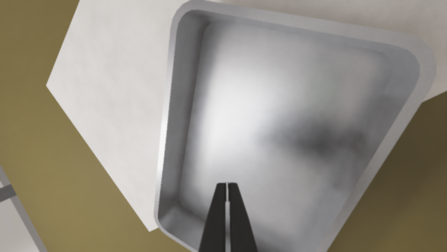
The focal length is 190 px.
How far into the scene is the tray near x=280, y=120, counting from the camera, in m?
0.164 metres
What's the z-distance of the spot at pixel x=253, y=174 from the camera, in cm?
19.0 centimetres
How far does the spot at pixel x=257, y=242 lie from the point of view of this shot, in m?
0.212 metres
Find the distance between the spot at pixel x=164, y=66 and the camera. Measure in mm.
200 millimetres
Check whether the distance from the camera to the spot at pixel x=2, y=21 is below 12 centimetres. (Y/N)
N
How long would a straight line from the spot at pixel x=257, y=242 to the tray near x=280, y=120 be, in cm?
14.1 centimetres
